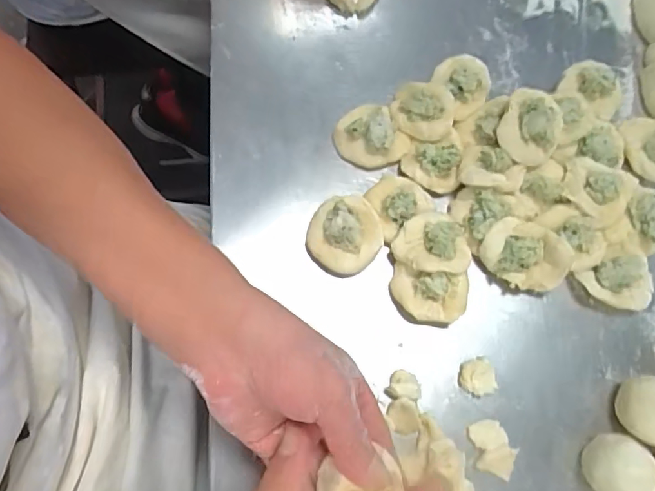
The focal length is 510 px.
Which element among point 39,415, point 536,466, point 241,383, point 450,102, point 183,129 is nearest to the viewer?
point 241,383

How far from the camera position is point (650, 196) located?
0.412 m

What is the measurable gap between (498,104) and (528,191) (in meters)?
0.077

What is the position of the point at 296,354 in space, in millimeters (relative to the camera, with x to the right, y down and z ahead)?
(-16, 56, 264)

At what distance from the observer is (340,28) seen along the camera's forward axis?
0.490 m

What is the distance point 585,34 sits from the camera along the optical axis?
19.23 inches

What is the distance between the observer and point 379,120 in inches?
16.34

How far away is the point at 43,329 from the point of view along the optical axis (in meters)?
0.369

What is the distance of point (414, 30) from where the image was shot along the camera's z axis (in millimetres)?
502

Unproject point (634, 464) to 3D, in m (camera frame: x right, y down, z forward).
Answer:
(0.199, 0.143, 0.345)

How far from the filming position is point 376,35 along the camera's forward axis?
1.648 feet

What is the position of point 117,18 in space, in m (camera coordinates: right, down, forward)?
(-0.252, -0.271, 0.602)

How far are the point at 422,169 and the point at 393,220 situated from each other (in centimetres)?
5.0

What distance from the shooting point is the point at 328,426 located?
0.272 m

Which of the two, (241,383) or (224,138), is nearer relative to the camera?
(241,383)

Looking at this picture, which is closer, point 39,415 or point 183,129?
point 39,415

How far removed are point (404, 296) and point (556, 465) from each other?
16.0cm

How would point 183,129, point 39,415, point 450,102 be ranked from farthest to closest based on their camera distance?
point 183,129 → point 450,102 → point 39,415

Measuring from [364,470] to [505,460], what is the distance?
13.9 centimetres

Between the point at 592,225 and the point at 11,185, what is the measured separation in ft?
1.335

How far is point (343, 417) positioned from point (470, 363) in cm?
15.7

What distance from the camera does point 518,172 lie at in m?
0.417
